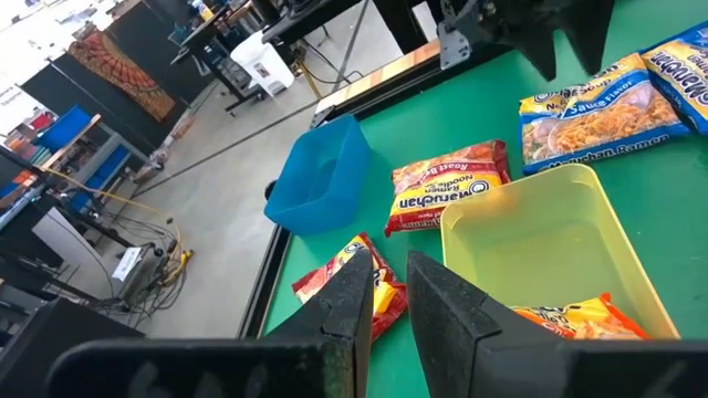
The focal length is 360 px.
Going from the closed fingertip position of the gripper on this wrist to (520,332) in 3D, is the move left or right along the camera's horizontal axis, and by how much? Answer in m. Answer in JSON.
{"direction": "right", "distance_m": 0.017}

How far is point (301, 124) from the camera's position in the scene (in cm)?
315.2

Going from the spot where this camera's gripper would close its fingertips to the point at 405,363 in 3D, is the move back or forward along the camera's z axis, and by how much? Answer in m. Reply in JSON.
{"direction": "forward", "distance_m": 0.222}

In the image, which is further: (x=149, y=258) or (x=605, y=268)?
(x=149, y=258)

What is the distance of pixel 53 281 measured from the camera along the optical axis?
2.719 m

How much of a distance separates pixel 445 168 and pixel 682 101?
8.57 inches

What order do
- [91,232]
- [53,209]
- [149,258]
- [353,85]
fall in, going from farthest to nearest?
[91,232] → [149,258] → [53,209] → [353,85]

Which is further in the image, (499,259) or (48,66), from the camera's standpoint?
(48,66)

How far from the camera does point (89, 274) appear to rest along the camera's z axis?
3.072 meters

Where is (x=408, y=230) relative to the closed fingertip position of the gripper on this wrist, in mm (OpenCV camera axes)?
(48, 12, 293)

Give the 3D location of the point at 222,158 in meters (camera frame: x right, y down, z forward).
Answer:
(-1.402, -0.457, 3.736)

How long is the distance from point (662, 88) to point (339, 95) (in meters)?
0.585

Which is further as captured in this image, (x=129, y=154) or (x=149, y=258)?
(x=129, y=154)

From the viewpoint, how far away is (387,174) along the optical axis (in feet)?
1.742

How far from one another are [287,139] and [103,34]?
12.182ft

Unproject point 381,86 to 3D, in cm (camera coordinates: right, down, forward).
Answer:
(4.7, -22.5, 69.5)

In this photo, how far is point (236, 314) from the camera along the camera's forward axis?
1.972 meters

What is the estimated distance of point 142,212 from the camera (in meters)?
3.966

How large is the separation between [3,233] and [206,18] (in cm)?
274.7

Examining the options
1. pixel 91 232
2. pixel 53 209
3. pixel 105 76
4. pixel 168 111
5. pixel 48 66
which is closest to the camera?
pixel 53 209

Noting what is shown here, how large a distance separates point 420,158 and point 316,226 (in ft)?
0.584

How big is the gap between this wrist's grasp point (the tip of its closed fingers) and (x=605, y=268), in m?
0.259

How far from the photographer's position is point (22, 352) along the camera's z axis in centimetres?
175.5

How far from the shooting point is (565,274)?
0.298m

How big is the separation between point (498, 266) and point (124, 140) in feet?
17.589

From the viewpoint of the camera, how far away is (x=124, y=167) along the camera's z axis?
4.601m

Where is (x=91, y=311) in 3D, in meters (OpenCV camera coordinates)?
(-1.580, 0.647, 2.106)
